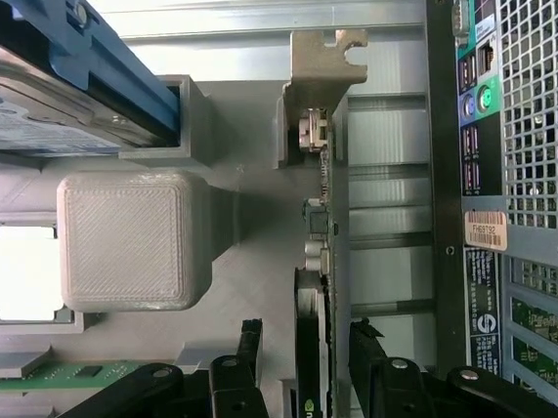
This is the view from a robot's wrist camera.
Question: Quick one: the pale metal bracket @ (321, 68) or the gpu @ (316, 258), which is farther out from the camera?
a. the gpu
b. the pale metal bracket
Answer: a. the gpu

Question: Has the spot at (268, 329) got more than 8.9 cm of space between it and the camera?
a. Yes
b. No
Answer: a. Yes

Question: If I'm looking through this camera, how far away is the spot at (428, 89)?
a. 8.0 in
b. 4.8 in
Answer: a. 8.0 in

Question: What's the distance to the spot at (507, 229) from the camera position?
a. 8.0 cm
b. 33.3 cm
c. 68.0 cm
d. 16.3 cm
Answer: d. 16.3 cm

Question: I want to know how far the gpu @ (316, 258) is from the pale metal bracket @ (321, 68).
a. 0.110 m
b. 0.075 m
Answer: b. 0.075 m

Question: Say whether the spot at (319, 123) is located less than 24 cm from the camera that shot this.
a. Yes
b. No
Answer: a. Yes

